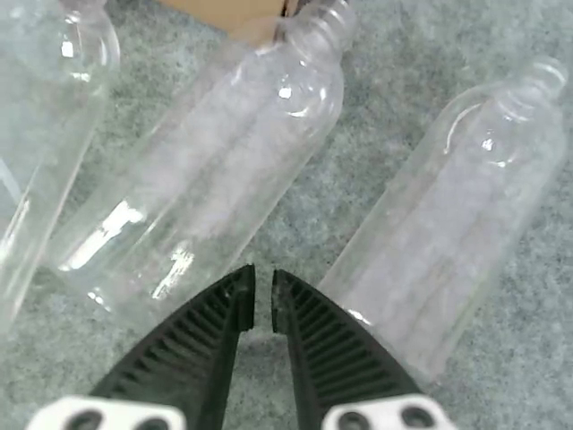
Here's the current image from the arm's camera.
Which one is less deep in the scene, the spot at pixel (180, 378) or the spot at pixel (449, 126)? the spot at pixel (180, 378)
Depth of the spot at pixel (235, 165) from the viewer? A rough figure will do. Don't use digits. one hundred forty-eight millimetres
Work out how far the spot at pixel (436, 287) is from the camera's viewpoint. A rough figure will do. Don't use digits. one hundred fifty-four millimetres
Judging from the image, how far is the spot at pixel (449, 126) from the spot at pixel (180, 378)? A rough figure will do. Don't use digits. one hundred thirty-four millimetres
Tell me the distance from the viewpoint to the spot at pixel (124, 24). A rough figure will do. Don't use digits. one hundred forty-nine millimetres
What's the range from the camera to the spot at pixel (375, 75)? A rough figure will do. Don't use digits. one hundred sixty millimetres
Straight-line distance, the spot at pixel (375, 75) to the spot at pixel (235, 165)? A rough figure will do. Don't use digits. sixty-six millimetres
